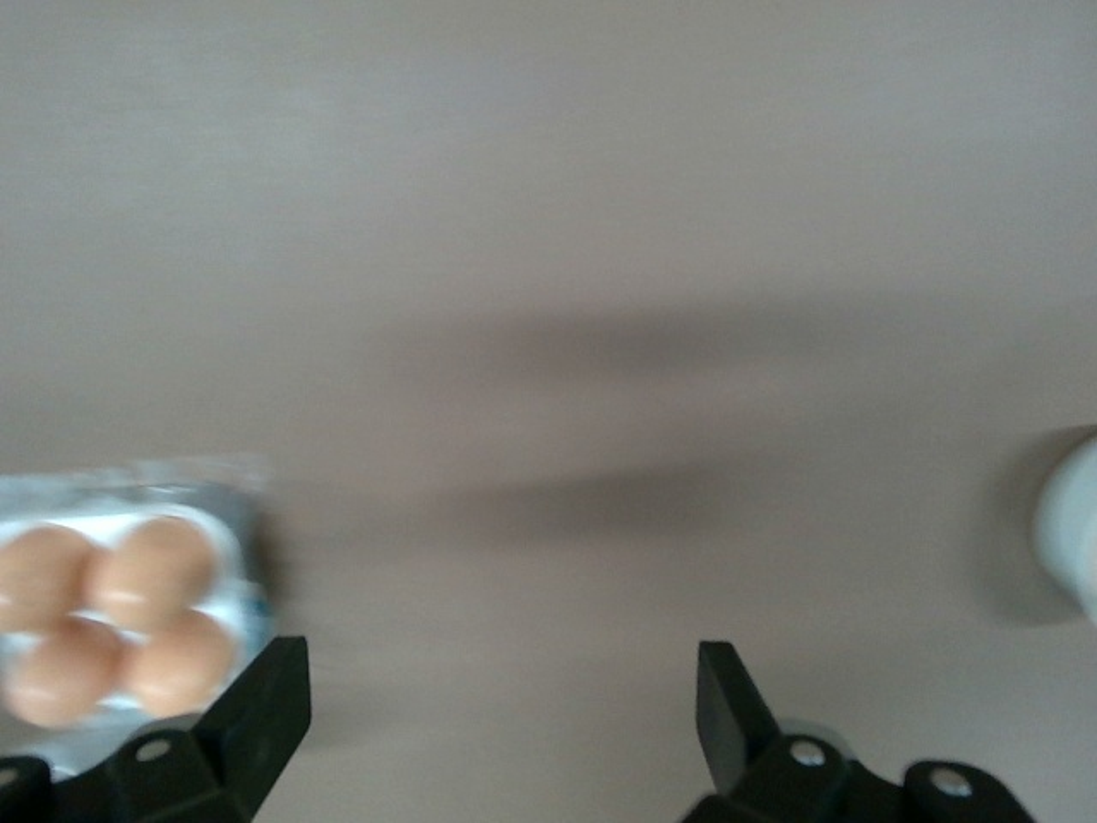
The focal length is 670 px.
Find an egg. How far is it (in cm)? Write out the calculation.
Location: (55, 684)
Endpoints: (36, 645), (94, 703)
Size in the image = sqrt((94 - 36)^2 + (703 - 645)^2) = 82 px
Actual size ≈ 3.4 cm
Depth = focal length * actual size / size in the image = 670 * 3.4 / 82 = 27.8 cm
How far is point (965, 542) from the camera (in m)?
0.36
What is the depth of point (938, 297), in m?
0.32
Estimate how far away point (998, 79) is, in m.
0.29
